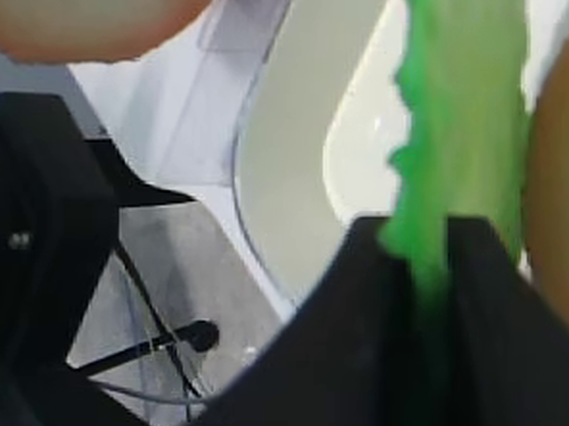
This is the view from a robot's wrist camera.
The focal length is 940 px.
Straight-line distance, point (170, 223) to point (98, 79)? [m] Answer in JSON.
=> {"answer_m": 1.937}
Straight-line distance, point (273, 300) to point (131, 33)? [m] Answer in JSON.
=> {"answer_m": 0.092}
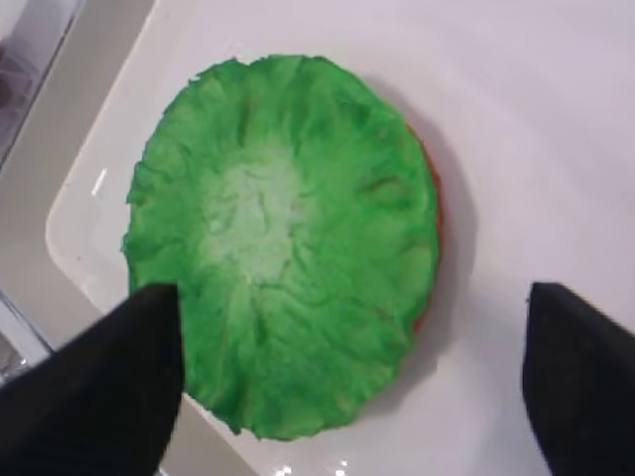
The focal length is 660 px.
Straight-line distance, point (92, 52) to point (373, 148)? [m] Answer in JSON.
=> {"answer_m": 0.137}
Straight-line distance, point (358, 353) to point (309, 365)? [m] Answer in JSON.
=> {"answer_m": 0.017}
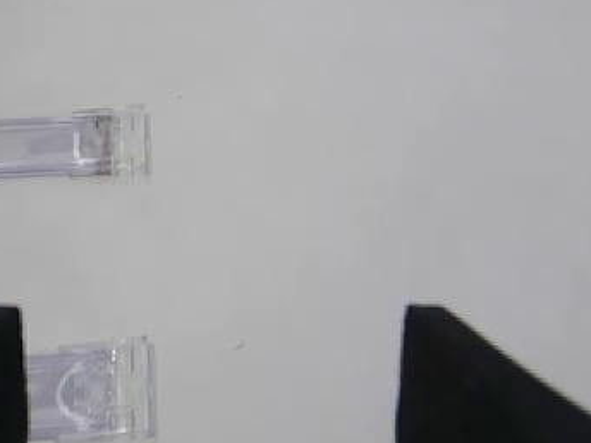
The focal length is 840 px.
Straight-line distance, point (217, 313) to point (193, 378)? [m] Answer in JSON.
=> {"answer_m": 0.031}
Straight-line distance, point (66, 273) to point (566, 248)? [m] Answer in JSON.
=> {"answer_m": 0.224}
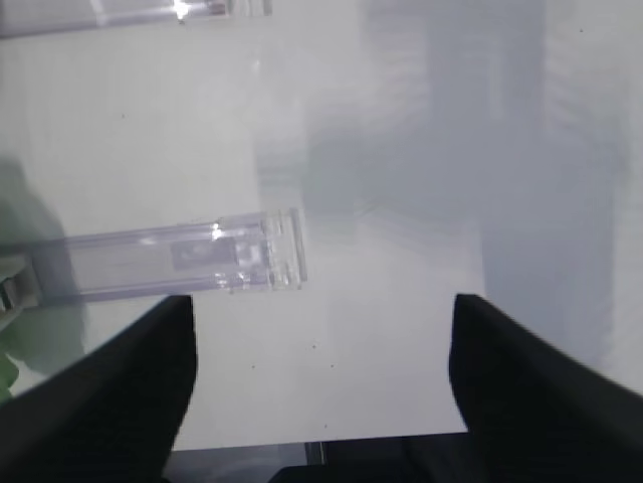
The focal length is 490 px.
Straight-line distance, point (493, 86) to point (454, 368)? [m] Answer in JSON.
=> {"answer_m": 0.144}
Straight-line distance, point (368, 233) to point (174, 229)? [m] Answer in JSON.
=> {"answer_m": 0.093}
